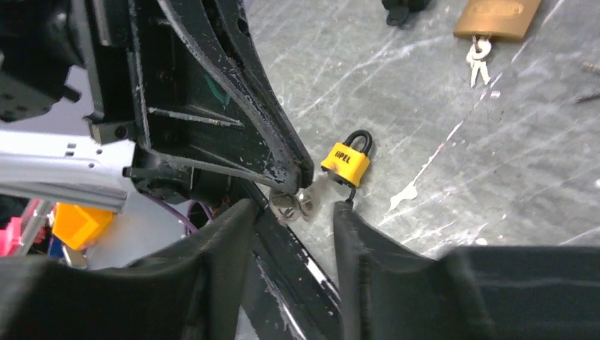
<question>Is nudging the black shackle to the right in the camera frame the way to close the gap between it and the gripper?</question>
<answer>no</answer>
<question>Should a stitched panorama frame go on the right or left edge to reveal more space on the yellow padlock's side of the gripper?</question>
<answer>right</answer>
